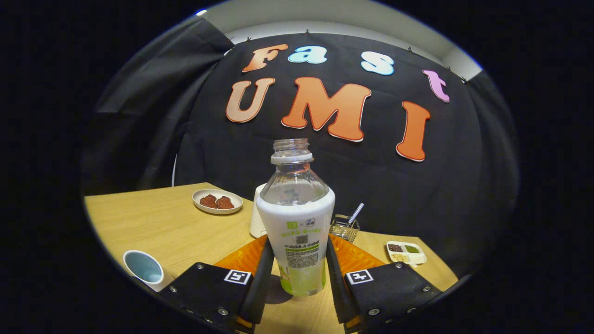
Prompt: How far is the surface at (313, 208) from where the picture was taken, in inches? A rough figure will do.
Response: 4 inches

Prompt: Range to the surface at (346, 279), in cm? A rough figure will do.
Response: 6 centimeters

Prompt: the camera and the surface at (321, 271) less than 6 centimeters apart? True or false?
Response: False

